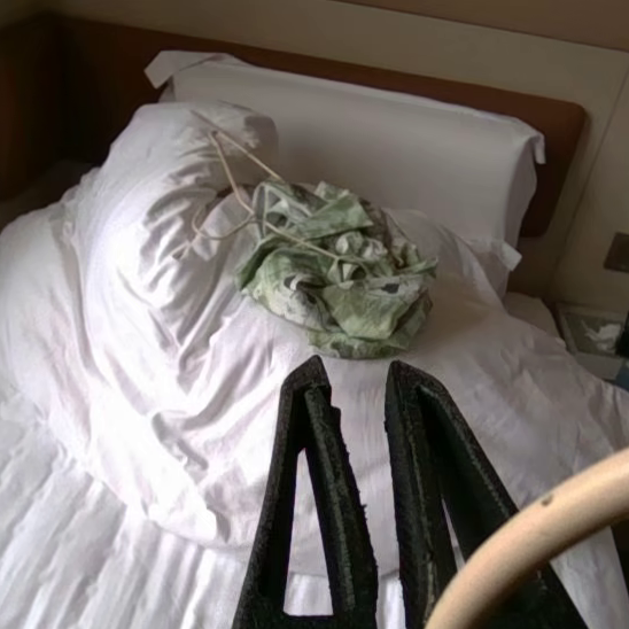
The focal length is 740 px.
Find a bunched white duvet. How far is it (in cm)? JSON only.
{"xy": [146, 341], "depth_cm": 98.6}
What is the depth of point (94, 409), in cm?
106.7
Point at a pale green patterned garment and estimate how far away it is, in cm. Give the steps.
Position in the image: (336, 272)
Edge pixels: (249, 204), (417, 332)
Size in the image = √((417 - 249)² + (332 - 204)²) = 211 px
True size ≈ 28.8 cm
Distance from the camera = focal length × true size / size in the image = 740 × 28.8 / 211 = 101.0 cm
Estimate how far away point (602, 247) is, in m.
1.682
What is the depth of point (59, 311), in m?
1.129
